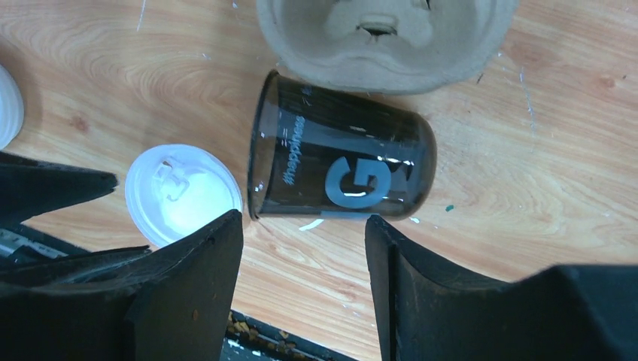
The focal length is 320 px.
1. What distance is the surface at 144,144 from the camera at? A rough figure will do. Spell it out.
Two hundred fifty-six millimetres
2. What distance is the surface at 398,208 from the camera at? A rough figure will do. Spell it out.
One hundred seventy-three millimetres
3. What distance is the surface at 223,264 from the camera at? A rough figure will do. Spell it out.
One hundred seventeen millimetres
